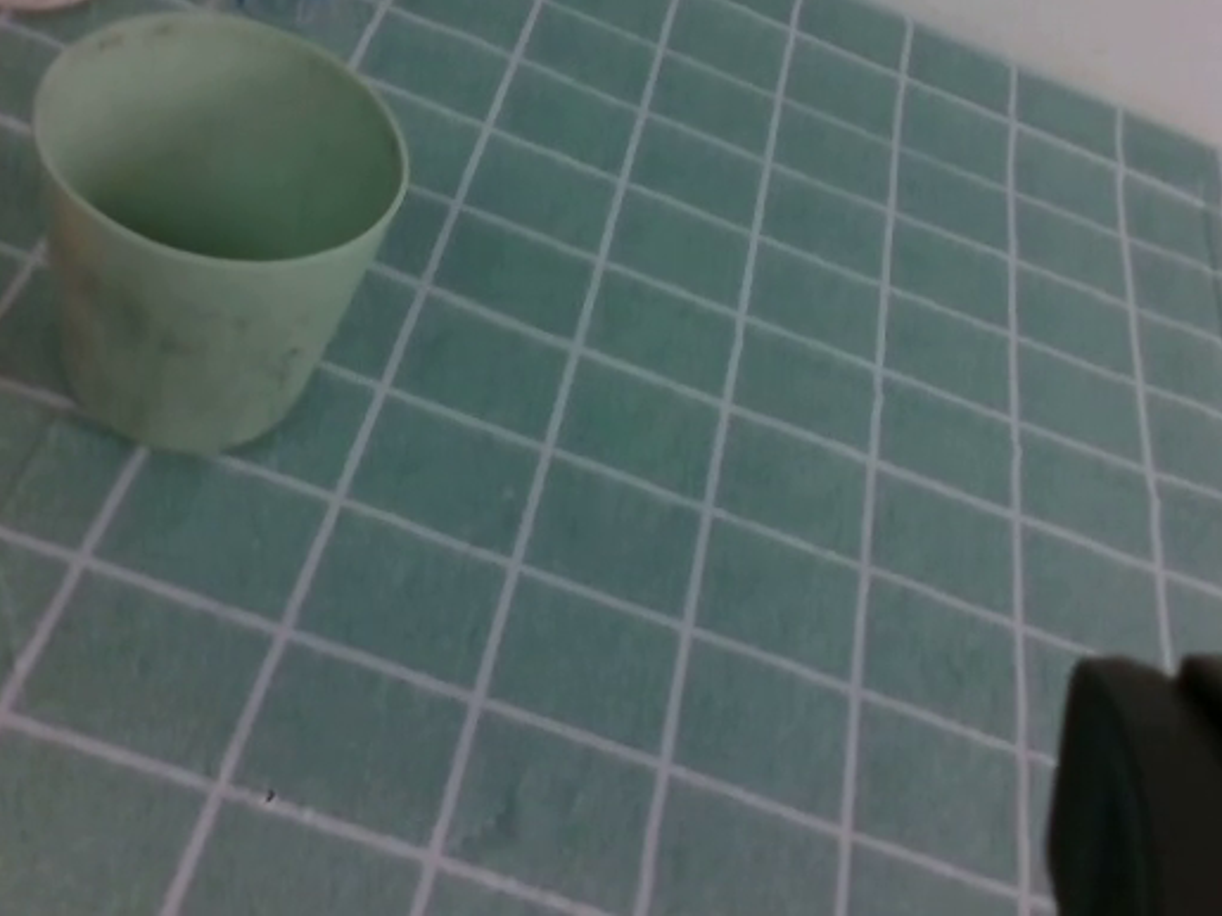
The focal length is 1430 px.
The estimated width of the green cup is 2.9in.
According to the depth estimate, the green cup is 14.6in from the camera.
